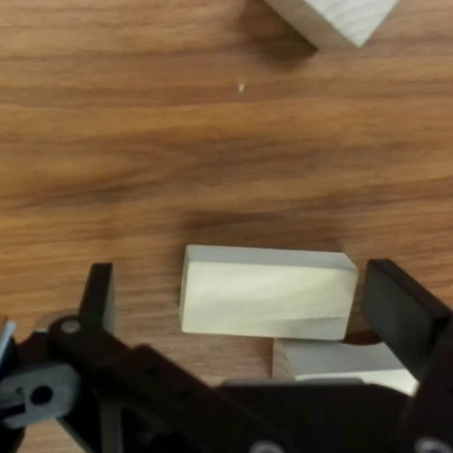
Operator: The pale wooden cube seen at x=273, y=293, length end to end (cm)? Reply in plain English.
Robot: The longest measurement of the pale wooden cube seen at x=273, y=293 is around 6.1 cm.
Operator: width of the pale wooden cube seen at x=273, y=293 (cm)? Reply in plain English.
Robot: Edge to edge, the pale wooden cube seen at x=273, y=293 spans 3.3 cm.
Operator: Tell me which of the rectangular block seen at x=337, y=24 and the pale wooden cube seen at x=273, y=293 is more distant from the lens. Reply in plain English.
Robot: Of the rectangular block seen at x=337, y=24 and the pale wooden cube seen at x=273, y=293, the more distant from the viewpoint is the pale wooden cube.
